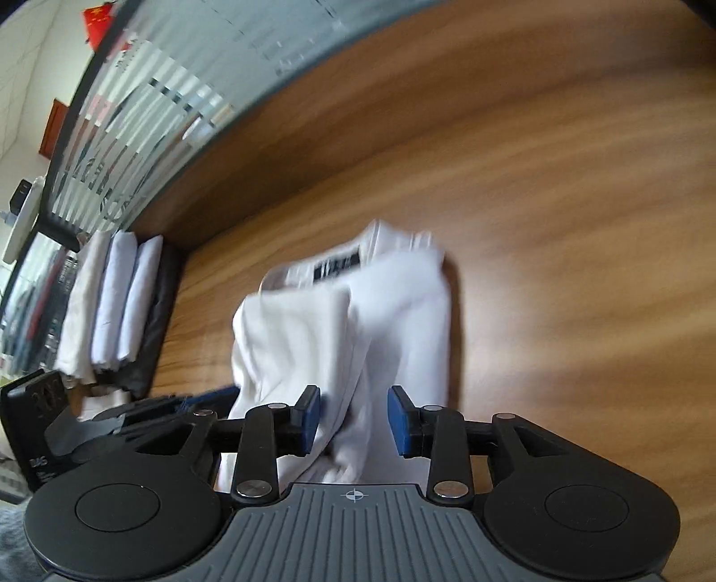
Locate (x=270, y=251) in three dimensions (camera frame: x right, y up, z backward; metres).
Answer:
(-0.099, 0.070, -0.388)

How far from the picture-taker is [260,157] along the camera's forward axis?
374 mm

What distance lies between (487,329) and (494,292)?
2.5cm

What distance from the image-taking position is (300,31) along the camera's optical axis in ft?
0.750

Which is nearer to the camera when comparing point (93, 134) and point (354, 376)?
point (354, 376)

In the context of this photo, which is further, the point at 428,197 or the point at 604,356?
the point at 428,197

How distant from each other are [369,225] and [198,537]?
286mm

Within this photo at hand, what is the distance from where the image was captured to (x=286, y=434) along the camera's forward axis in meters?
0.094

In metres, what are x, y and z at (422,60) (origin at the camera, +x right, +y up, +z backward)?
(0.062, 0.226, -0.238)

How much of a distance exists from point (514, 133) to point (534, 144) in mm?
25

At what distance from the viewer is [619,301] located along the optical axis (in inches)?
5.98

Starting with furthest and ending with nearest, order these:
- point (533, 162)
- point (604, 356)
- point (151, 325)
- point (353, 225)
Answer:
point (151, 325) > point (353, 225) > point (533, 162) > point (604, 356)

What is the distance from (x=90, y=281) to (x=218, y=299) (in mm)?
262

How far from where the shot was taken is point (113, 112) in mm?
323

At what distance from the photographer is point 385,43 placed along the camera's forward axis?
22.9 centimetres

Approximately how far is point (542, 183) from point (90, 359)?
2.101 ft

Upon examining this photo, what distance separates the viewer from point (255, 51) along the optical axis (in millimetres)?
249

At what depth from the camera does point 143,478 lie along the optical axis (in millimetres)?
52

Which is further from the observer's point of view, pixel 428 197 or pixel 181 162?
pixel 181 162

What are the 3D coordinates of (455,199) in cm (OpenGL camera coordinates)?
(8.1, 8.9, -25.1)

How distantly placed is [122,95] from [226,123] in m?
0.177

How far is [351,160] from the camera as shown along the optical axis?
14.18 inches

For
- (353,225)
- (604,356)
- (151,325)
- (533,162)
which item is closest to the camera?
(604,356)
